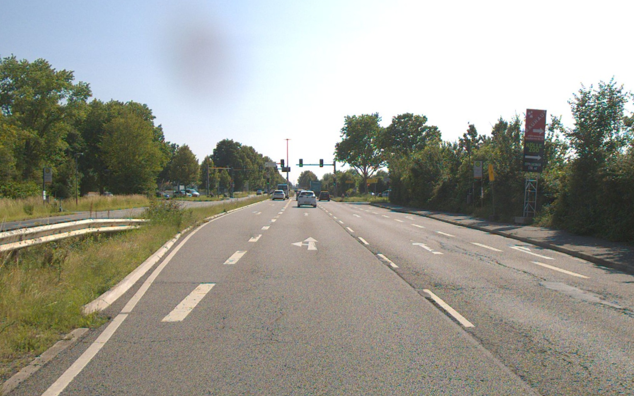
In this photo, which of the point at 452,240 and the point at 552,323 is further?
the point at 452,240

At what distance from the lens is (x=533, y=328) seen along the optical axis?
26.0 feet

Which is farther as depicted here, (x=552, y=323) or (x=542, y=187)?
(x=542, y=187)

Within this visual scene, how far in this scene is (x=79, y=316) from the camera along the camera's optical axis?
8065mm

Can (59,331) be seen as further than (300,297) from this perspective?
No

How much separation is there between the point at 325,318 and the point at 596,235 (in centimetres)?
1528

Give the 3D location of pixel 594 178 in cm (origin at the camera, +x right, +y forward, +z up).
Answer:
(1045, 2510, 69)

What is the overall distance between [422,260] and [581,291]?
4896mm

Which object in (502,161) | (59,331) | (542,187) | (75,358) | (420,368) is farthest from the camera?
(502,161)

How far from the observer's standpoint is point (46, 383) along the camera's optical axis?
5.81 meters

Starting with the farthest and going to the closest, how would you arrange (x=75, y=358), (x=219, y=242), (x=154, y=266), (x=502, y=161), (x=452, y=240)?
(x=502, y=161) > (x=452, y=240) > (x=219, y=242) > (x=154, y=266) > (x=75, y=358)

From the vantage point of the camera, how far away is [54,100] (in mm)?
77721

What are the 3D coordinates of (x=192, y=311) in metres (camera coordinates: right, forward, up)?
(-1.65, 8.92, -1.44)

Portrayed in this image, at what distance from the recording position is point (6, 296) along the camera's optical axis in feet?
25.9

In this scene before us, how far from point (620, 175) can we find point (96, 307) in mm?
18403

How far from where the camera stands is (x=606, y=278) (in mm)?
13258

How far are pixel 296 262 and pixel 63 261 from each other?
5274 millimetres

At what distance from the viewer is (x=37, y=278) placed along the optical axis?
915 centimetres

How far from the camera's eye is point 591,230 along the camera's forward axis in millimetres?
24673

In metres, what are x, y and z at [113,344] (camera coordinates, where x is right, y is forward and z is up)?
(-2.18, 7.21, -1.49)

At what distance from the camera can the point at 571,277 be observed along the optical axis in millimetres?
13158

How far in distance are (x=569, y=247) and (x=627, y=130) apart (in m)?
4.10

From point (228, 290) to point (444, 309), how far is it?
3.56 metres
